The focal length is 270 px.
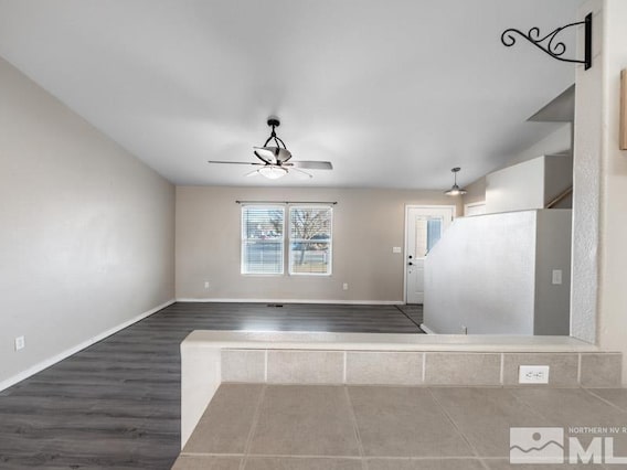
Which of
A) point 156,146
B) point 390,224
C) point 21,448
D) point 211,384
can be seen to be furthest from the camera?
point 390,224

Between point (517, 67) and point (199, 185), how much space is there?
5101 millimetres

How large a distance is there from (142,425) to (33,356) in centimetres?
161

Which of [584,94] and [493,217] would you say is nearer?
[584,94]

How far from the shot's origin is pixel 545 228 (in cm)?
224

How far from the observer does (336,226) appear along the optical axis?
18.1 ft

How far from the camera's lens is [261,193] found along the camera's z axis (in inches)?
214

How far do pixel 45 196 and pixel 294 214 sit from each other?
144 inches

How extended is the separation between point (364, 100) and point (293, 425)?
9.16 feet

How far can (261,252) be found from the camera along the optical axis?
5.56m

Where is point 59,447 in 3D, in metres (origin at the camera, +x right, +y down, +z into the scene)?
(-1.60, 1.33, 1.67)

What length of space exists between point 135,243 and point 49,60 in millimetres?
2540

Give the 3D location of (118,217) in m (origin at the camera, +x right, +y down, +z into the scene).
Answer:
(-2.75, -0.24, 3.76)

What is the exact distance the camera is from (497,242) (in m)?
2.65

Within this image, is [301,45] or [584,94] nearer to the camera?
[584,94]

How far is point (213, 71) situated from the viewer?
231 cm

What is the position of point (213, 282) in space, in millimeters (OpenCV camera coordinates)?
(-2034, 974, 5456)

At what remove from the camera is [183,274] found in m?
5.44

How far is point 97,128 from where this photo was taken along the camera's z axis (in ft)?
10.9

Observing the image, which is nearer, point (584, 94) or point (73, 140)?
point (584, 94)

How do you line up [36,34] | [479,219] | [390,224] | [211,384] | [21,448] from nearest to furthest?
[211,384] < [21,448] < [36,34] < [479,219] < [390,224]

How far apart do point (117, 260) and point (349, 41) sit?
391 cm

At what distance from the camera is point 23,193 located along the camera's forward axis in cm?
243
